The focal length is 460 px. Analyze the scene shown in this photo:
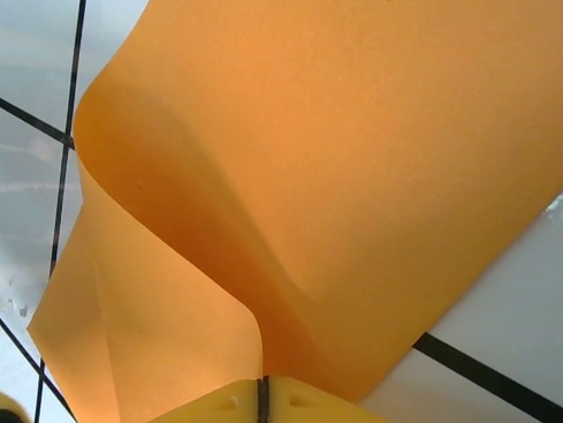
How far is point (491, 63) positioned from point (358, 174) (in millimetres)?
28

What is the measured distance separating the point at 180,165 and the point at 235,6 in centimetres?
3.8

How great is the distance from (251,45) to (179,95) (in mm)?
22

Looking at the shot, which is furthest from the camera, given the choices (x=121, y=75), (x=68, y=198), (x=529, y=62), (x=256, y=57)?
(x=68, y=198)

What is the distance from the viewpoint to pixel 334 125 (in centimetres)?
9.1

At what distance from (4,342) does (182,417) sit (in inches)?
7.06

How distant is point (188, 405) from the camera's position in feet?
0.249

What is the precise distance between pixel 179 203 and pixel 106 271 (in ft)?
0.104

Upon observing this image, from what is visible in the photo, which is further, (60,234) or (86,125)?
(60,234)

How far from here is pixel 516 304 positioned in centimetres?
7.4

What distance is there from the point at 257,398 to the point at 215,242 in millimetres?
37

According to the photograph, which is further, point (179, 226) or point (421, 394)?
point (179, 226)

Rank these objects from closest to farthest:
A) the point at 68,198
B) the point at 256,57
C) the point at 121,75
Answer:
the point at 256,57, the point at 121,75, the point at 68,198

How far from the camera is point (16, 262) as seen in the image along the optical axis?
18.9 cm

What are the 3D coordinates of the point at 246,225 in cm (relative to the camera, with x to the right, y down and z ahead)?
(-0.8, 0.3, 9.9)

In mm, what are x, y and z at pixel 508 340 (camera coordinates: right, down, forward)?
(37, 21, 75)

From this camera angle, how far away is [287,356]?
0.097m

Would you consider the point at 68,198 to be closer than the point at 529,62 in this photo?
No

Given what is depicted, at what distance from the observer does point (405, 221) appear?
84mm

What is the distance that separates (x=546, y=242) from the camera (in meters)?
0.071

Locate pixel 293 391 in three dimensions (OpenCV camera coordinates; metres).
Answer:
(0.002, 0.033, 0.082)

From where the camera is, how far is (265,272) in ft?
0.323

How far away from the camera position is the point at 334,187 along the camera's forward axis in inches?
3.57
